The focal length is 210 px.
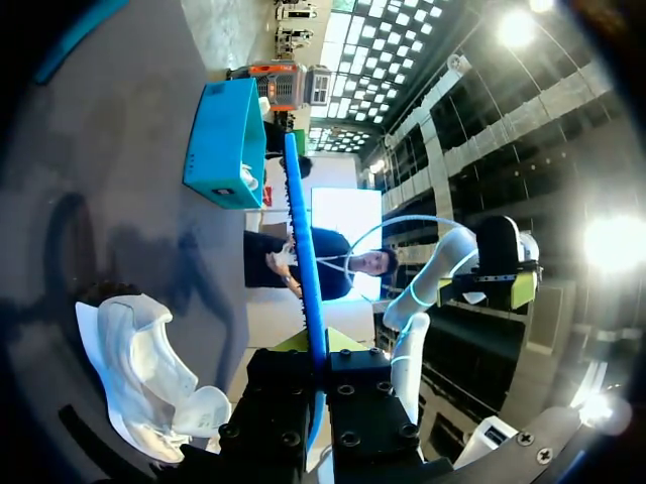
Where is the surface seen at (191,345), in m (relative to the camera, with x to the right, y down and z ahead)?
(-0.301, 0.229, 0.391)

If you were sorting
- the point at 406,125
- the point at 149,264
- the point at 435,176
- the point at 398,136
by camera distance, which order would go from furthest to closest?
the point at 398,136
the point at 406,125
the point at 435,176
the point at 149,264

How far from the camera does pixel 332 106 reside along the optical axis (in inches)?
227.55

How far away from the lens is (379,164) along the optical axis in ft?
23.93

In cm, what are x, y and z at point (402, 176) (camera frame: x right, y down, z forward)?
(254.7, -219.5, 612.8)

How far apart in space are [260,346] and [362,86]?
6758 millimetres

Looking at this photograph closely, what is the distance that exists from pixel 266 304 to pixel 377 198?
60.01 inches

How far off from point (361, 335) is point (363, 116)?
22.623 ft

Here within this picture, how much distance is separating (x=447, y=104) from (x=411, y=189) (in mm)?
2736

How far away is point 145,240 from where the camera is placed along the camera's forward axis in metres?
0.26

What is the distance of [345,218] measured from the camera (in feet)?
6.06

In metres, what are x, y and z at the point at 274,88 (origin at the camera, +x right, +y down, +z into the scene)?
(-0.658, -2.220, 2.333)

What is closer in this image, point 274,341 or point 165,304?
point 165,304

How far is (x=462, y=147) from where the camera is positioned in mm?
3673

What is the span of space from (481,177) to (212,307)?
5.07 meters

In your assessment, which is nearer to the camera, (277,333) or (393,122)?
(277,333)

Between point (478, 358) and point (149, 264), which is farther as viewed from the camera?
point (478, 358)

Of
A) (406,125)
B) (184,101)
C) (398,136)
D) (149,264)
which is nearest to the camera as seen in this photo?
(149,264)

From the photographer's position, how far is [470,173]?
3781 millimetres

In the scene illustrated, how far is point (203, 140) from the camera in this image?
39.1cm

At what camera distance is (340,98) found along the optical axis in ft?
17.87

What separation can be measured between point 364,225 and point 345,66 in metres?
5.19

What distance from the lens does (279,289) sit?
2.18 meters
